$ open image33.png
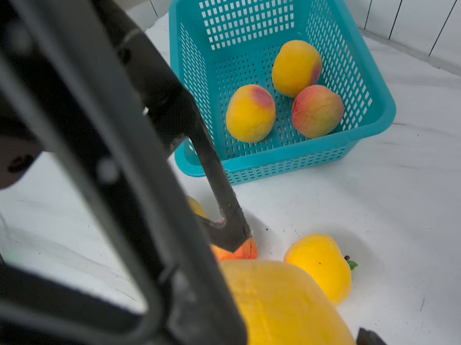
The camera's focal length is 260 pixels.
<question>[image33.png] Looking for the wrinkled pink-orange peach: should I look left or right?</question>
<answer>right</answer>
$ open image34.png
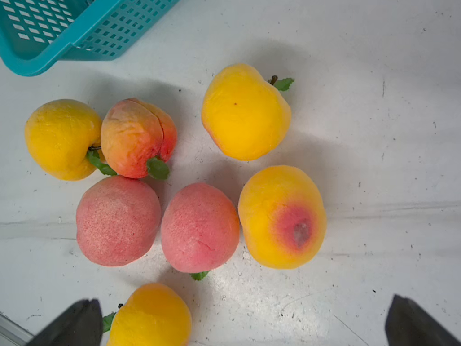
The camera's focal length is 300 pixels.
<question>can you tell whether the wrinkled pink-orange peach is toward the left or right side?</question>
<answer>left</answer>
